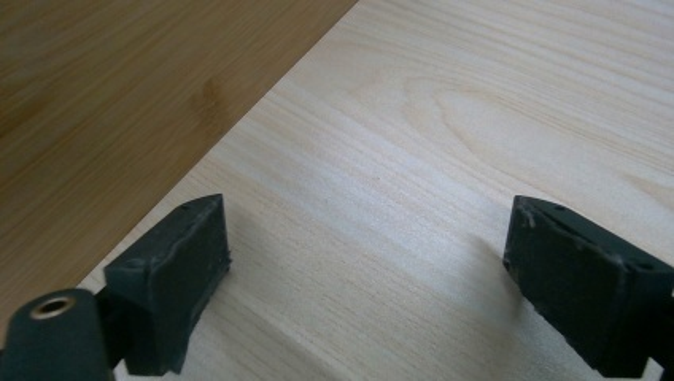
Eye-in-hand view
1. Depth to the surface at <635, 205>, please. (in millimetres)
110
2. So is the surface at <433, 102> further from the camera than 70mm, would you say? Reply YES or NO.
YES
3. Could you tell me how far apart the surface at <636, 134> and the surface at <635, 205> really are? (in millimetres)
31
